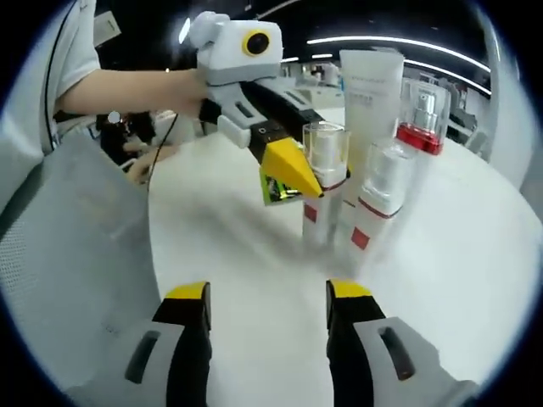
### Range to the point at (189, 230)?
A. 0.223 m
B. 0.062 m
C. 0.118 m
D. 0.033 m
A. 0.223 m

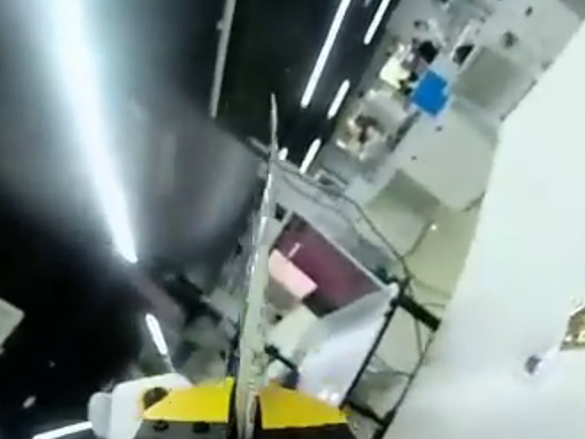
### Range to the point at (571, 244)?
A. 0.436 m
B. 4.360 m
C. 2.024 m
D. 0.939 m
A. 0.436 m

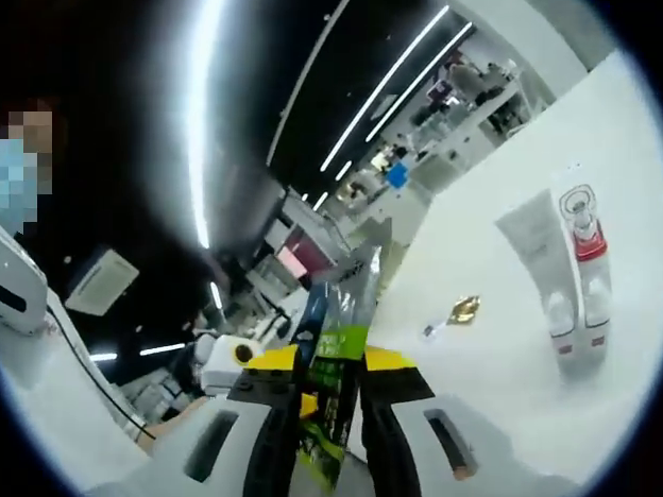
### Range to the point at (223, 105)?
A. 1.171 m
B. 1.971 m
B. 1.971 m

